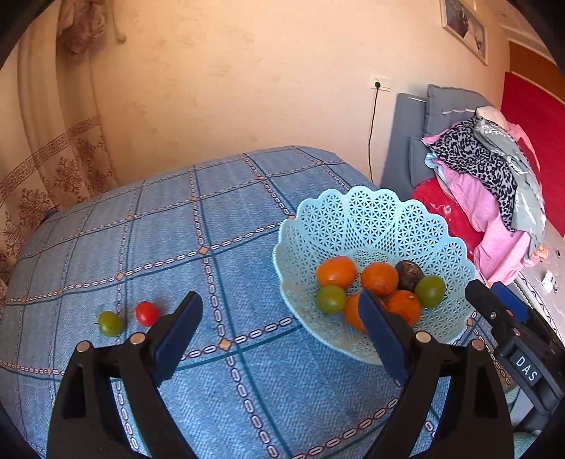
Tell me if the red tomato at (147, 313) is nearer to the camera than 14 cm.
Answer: Nope
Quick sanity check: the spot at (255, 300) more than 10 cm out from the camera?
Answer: Yep
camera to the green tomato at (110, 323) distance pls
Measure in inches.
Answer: 6.3
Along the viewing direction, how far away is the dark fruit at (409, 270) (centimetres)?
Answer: 19.9
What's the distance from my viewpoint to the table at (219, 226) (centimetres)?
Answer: 29.7
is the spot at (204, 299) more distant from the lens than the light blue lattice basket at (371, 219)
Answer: Nope
